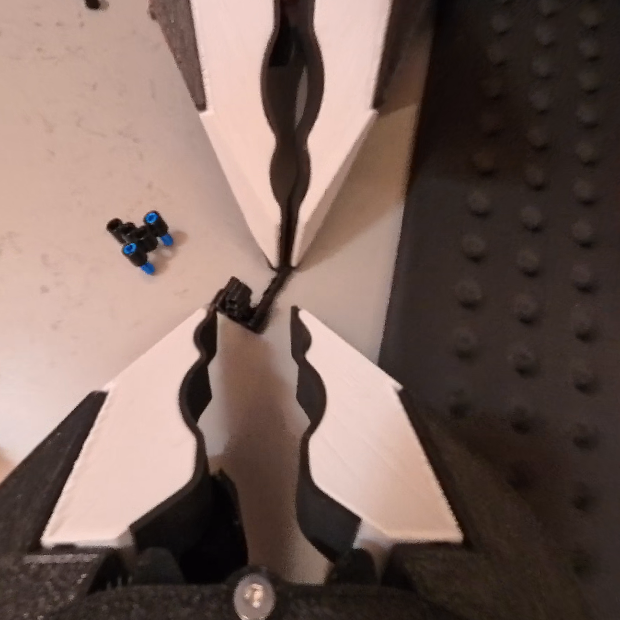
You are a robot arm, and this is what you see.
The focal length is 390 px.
Prompt: Is the dark studded strip at 522,285 further back in the scene than the point at 74,475? Reply YES or NO.
Response: YES

Prompt: Would you say the point at 247,512 or the point at 143,119 is farther from the camera?
Response: point at 143,119

Prompt: Which has the larger distance to the camera, the point at 259,140 or the thin black axle at 272,291?
Response: thin black axle at 272,291

Prompt: How far back from the lens is the point at 524,478, in centimetres? Number only.
Response: 14.4

Prompt: Find the real distance, not the image one, between the point at 524,478 and the point at 49,299. Give it in centimetres. Number only.
Response: 19.6

Prompt: Depth reading at the point at 320,72, in centimetres? Number only.
Response: 13.7

